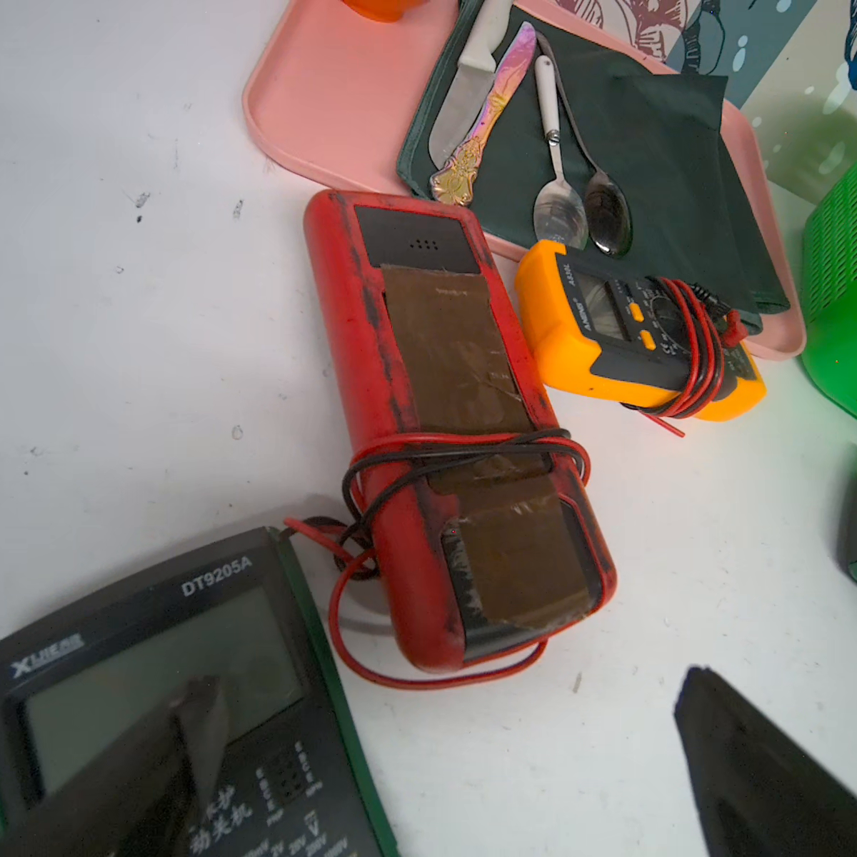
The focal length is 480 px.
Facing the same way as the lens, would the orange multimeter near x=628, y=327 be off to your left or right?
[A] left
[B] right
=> [B]
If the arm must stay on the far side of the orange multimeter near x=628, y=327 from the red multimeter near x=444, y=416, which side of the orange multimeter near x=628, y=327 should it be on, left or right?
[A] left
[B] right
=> [B]
